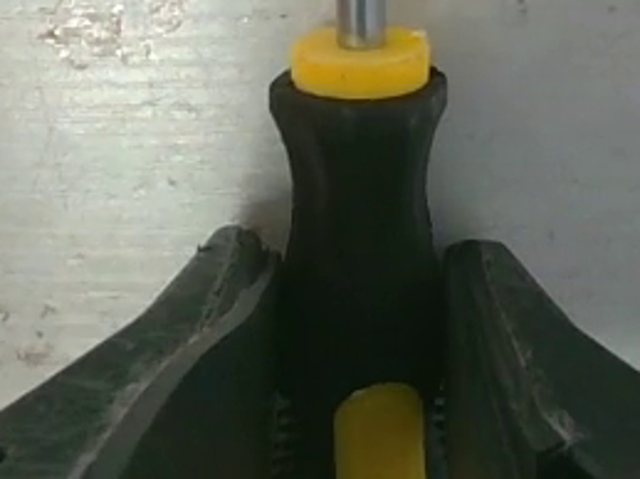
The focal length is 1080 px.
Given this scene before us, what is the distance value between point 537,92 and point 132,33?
0.053 meters

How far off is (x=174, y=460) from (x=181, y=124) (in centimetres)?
7.7

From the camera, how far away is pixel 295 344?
0.135 metres

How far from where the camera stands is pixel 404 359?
134mm

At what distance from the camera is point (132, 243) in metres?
0.156

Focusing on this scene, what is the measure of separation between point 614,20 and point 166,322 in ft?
0.219

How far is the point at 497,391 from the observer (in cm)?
9.2

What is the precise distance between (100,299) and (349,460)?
0.047m

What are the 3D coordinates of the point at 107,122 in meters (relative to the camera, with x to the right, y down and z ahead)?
(-0.029, -0.016, 0.147)

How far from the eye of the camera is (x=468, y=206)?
0.147 meters

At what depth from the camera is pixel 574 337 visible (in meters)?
0.103

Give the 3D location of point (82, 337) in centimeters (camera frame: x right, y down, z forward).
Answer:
(-3.5, 1.4, 16.6)

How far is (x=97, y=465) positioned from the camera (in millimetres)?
74

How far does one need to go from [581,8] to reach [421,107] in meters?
0.026

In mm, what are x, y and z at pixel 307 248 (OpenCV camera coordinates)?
(-1, 1, 131)

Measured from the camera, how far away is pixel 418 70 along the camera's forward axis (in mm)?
125

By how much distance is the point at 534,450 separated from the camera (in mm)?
77

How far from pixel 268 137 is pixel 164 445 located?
7.2cm
